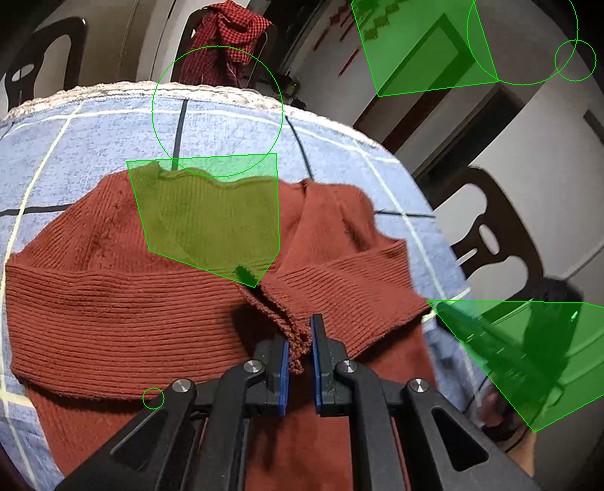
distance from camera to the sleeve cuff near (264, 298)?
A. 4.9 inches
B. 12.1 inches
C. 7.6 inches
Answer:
A.
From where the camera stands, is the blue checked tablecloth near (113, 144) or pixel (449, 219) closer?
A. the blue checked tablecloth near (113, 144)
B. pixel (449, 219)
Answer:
A.
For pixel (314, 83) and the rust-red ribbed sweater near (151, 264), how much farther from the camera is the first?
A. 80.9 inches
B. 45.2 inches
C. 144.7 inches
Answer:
A.
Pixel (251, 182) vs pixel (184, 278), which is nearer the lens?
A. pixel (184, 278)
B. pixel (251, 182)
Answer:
A.
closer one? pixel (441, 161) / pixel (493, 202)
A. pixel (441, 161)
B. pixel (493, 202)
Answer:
B.
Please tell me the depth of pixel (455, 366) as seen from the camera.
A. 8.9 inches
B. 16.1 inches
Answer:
A.
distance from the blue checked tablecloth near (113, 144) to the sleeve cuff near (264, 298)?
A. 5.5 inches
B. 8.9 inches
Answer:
B.
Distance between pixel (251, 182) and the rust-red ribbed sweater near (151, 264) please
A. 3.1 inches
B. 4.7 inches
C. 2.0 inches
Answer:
B.
